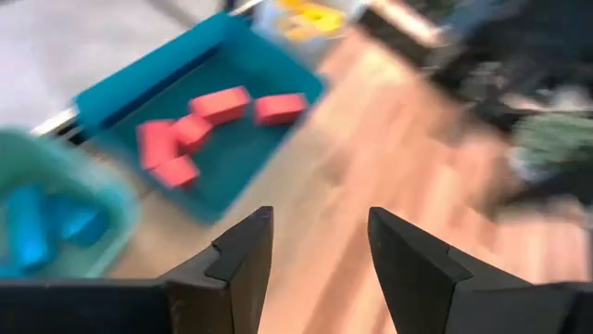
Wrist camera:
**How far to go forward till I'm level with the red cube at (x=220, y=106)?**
0.284 m

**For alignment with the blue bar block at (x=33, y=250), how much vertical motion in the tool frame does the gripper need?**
0.098 m down

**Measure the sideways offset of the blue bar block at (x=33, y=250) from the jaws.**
0.240 m to the left

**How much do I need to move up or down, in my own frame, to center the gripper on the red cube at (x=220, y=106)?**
0.002 m up

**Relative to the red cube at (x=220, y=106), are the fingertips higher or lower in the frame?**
Lower

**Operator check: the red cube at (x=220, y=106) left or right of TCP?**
Left

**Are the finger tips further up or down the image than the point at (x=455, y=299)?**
Up

